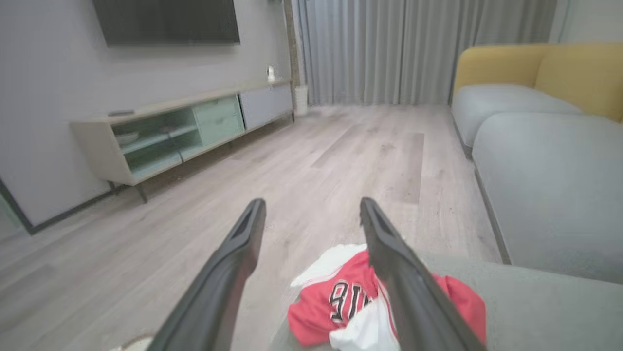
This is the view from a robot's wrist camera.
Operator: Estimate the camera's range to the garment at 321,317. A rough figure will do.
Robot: 304 millimetres
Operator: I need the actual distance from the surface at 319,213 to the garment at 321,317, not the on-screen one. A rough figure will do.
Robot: 882 millimetres
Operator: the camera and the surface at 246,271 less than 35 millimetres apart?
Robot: no
